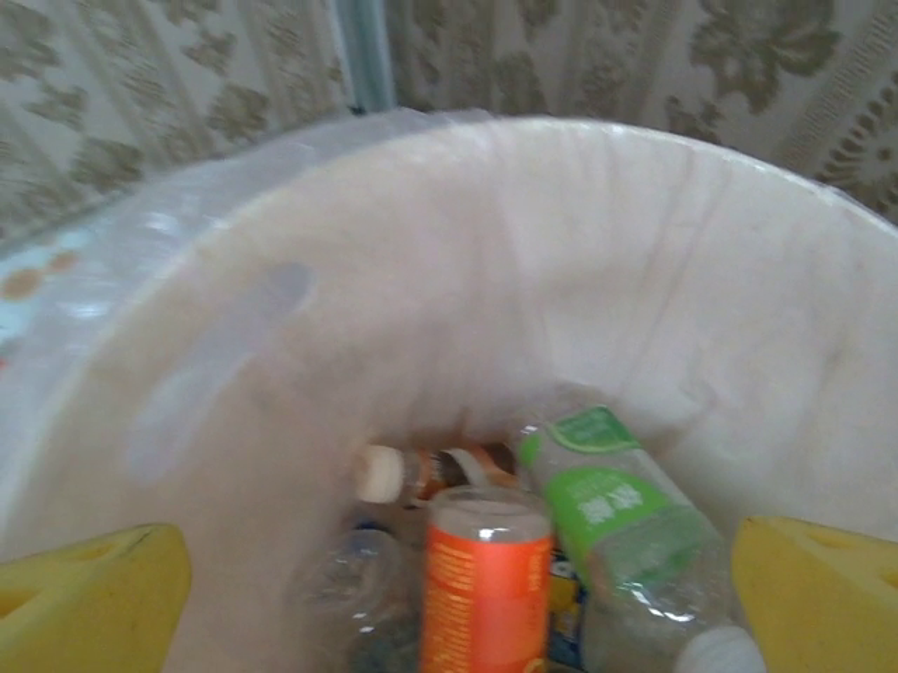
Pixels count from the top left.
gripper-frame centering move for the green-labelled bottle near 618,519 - 7.1 centimetres right and 10.1 centimetres down.
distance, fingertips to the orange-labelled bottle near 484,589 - 15.3 centimetres.
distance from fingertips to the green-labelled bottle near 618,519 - 16.6 centimetres.
